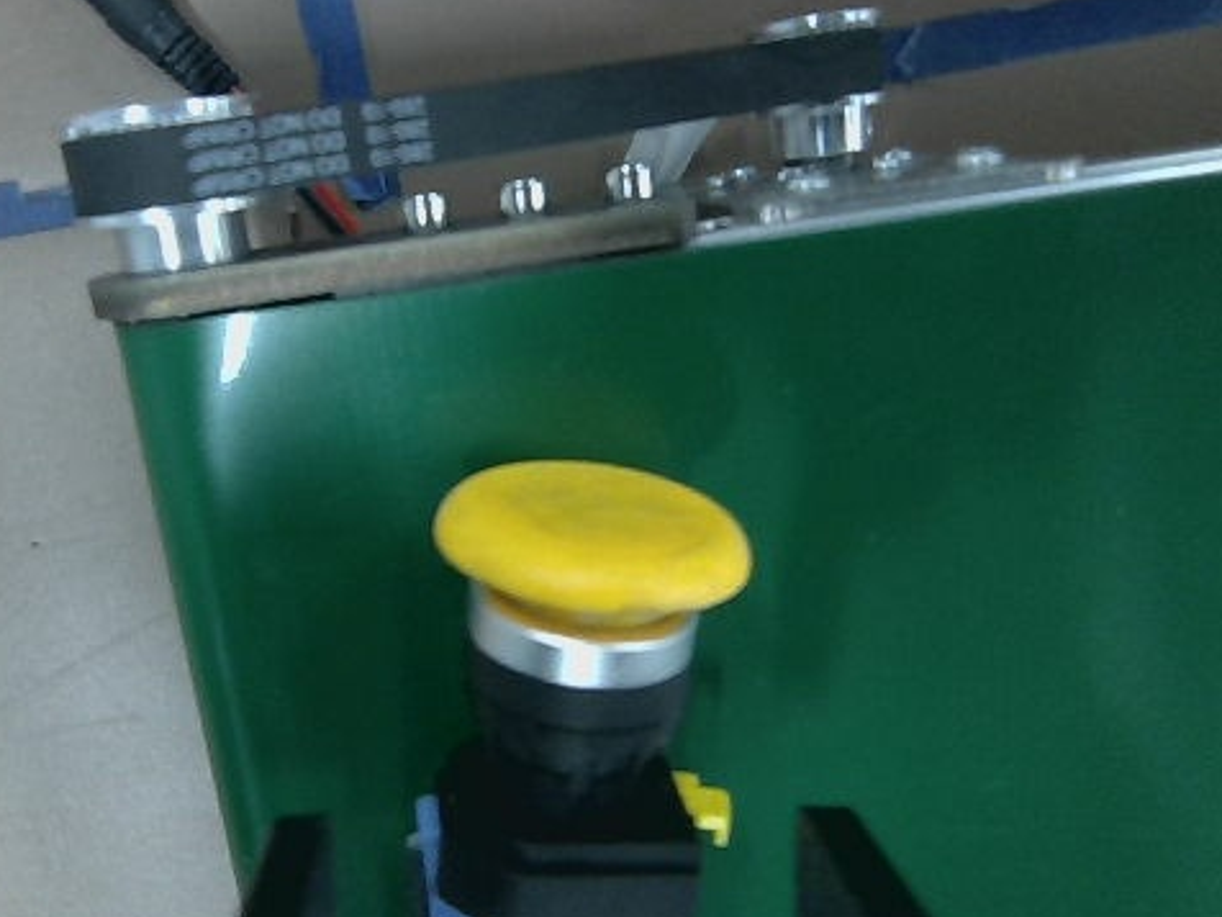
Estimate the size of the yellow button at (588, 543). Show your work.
Physical size ≈ 4.1 cm
Edges: (437, 543), (748, 543)
Apparent size = 748 − 437 = 311 px
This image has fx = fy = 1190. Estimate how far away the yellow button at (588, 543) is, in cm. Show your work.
Depth = focal length × physical size / apparent size = 1190 × 4.1 / 311 = 15.7 cm
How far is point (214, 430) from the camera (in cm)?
16.1
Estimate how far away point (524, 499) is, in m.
0.16
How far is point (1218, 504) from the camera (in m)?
0.18
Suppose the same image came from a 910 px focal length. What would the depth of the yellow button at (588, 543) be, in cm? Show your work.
Depth = focal length × physical size / apparent size = 910 × 4.1 / 311 = 12.0 cm
